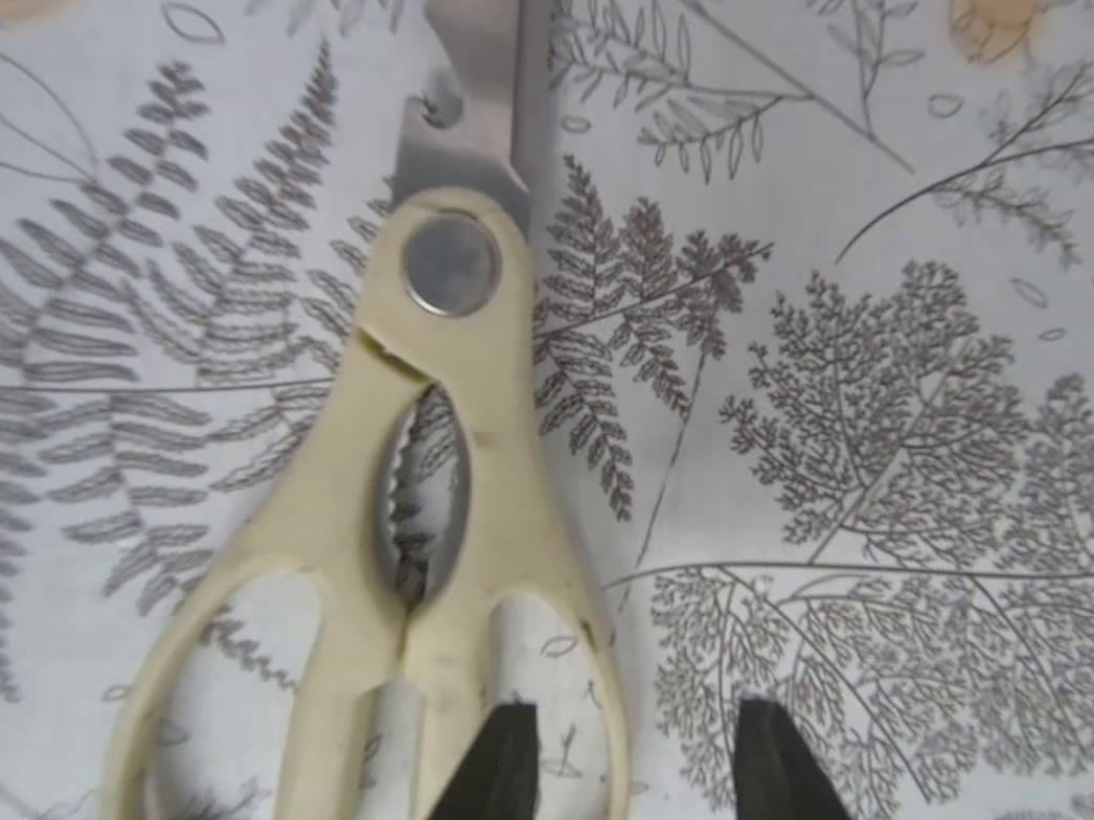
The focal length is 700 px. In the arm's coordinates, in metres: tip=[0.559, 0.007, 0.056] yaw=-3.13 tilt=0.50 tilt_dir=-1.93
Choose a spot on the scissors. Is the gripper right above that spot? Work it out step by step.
Scissors: at (447, 294)
Where the gripper would land: (610, 655)
Offset right in the picture ≈ -0.027 m
Offset up in the picture ≈ 0.057 m
Picture right, in the arm's axes = (cos(yaw), sin(yaw)) = (cos(-3.13), sin(-3.13)) = (-1.000, -0.012)
Picture up, in the arm's axes = (-sin(yaw), cos(yaw)) = (0.012, -1.000)
Move = offset right × picture right + offset up × picture up = -0.027 × (-1.000, -0.012) + 0.057 × (0.012, -1.000) = (0.028, -0.057) m
New position = tip + move = (0.559, 0.007) + (0.028, -0.057) = (0.587, -0.050) m
Length of the move = √(0.028² + (-0.057)²) = 0.064 m
Lined up (within 0.02 m)? 0.064 ≥ 0.02, so no
